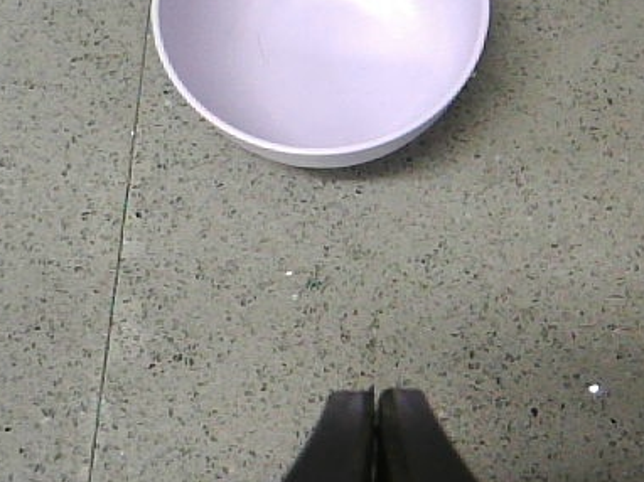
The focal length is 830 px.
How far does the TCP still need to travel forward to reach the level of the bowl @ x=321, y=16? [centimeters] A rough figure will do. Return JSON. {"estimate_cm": 29}
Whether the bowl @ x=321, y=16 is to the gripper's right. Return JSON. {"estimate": false}
